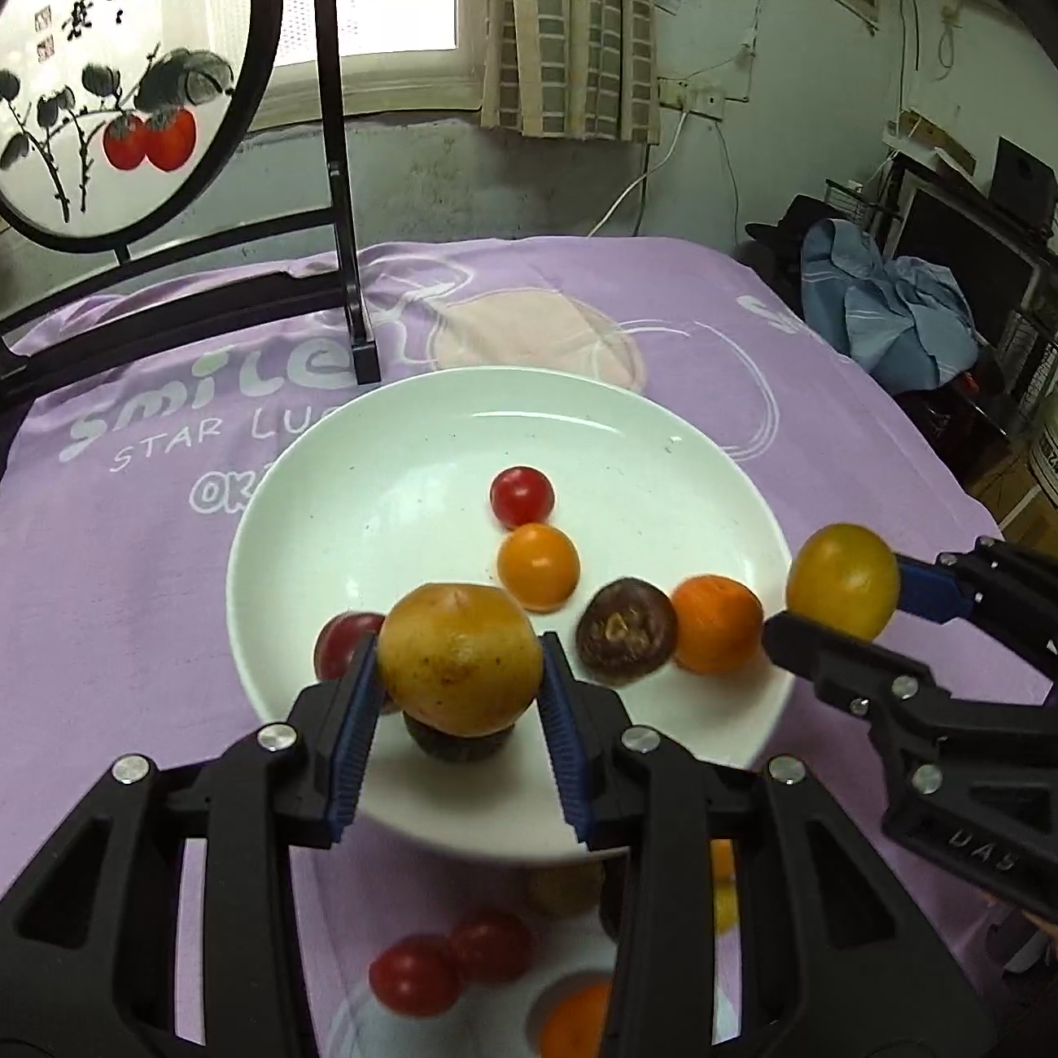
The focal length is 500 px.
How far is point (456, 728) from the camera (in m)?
0.099
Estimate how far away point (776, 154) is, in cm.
79.2
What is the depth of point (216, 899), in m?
0.042
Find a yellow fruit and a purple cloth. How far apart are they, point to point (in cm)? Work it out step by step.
Yellow fruit: at (458, 652), depth ≈ 9.4 cm
Purple cloth: at (47, 630), depth ≈ 20.2 cm
Difference in the image plane ≈ 22.8 cm
Depth difference = 20.2 − 9.4 = 10.8 cm
Total distance = √(difference in the image plane² + depth difference²) = √(22.8² + 10.8²) = 25.2 cm
